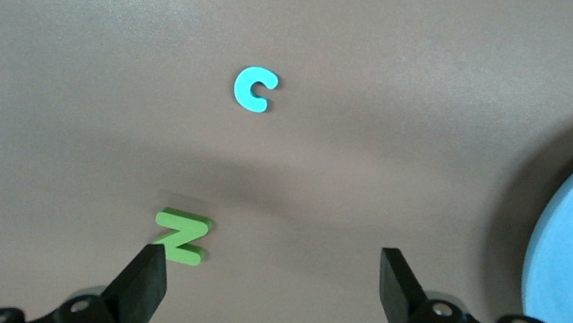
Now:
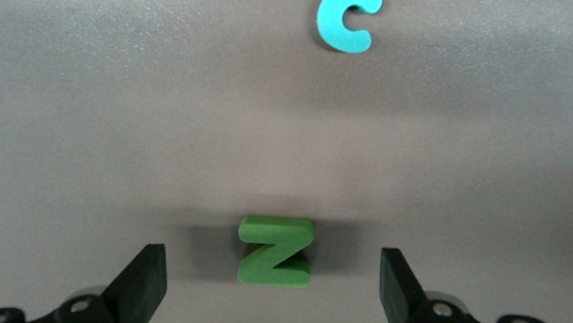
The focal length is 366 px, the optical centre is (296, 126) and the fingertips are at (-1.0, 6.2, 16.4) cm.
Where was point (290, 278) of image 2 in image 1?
[186, 257]
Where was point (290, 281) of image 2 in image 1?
[186, 259]
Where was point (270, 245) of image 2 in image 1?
[176, 230]
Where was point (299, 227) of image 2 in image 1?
[199, 221]
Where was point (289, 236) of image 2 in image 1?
[191, 227]
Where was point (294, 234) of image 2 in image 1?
[194, 226]
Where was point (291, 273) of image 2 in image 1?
[187, 253]
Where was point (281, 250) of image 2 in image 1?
[184, 236]
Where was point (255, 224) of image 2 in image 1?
[169, 214]
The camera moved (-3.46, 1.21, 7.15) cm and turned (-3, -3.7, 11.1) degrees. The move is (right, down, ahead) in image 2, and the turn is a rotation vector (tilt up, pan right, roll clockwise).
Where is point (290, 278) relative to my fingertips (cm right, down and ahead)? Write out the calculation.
In image 1: (186, 257)
Lens distortion: small
Corrected for the turn = (186, 257) rotated by (3, 3.7, -11.1) degrees = (237, 250)
Parallax in x = 237 - 290 = -53 px
Pixels from centre = 237 - 296 = -59 px
Depth = (focal length * move right - pixels from centre * move ahead) / parallax = (366 * (-3.46) - (-59) * 7.15) / (-53) = (-1266.36 - (-421.85)) / (-53) = -844.51 / (-53) = 15.9 cm
Right of the camera = (x - centre x) * depth / focal length = (290 - 296) * 15.9 / 366 = -0.3 cm
Down from the camera = (y - centre y) * depth / focal length = (278 - 126) * 15.9 / 366 = 6.6 cm
Offset = (right, down, depth) - fingertips = (-0.3, 6.6, 15.9) - (-1.0, 6.2, 16.4) = (0.7, 0.4, -0.5) cm
If I closed now, would that point be between the fingertips? yes
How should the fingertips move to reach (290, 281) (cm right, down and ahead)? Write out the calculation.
In image 1: (186, 259)
Lens distortion: small
Corrected for the turn = (186, 259) rotated by (3, 3.7, -11.1) degrees = (238, 252)
Parallax in x = 238 - 290 = -52 px
Pixels from centre = 238 - 296 = -58 px
Depth = (focal length * move right - pixels from centre * move ahead) / parallax = (366 * (-3.46) - (-58) * 7.15) / (-52) = (-1266.36 - (-414.7)) / (-52) = -851.66 / (-52) = 16.4 cm
Right of the camera = (x - centre x) * depth / focal length = (290 - 296) * 16.4 / 366 = -0.3 cm
Down from the camera = (y - centre y) * depth / focal length = (281 - 126) * 16.4 / 366 = 6.9 cm
Offset = (right, down, depth) - fingertips = (-0.3, 6.9, 16.4) - (-1.0, 6.2, 16.4) = (0.7, 0.7, 0.0) cm
If I closed now, would that point be between the fingertips? yes
